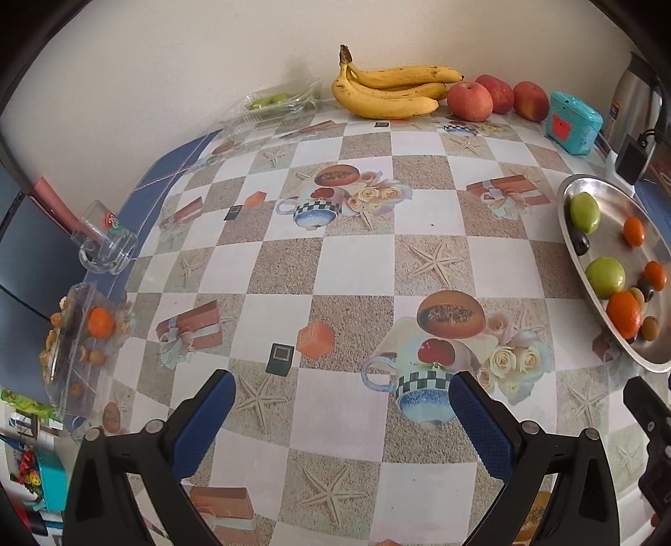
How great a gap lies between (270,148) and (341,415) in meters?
0.363

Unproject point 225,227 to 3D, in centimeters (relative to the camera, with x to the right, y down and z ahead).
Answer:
(-13.6, -8.2, 27.8)

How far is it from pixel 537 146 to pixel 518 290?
259 mm

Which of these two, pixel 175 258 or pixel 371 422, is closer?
pixel 371 422

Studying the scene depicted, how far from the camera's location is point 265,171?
12.19 inches

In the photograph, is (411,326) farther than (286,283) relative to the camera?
No

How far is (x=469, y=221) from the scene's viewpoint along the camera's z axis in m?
0.211

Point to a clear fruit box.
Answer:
(80,332)

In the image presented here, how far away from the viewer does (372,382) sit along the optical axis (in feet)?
0.550

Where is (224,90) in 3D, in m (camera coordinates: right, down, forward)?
(-0.253, -0.450, 0.391)

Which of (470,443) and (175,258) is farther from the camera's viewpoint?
(175,258)

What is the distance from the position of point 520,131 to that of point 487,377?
37.0cm

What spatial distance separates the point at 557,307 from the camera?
156 mm

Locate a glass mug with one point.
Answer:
(105,248)

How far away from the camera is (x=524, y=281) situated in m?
0.174

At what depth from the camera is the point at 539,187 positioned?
21.0cm

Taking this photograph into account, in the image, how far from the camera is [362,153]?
0.922 feet

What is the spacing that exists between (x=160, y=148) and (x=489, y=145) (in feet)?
2.535

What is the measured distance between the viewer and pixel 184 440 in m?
0.061
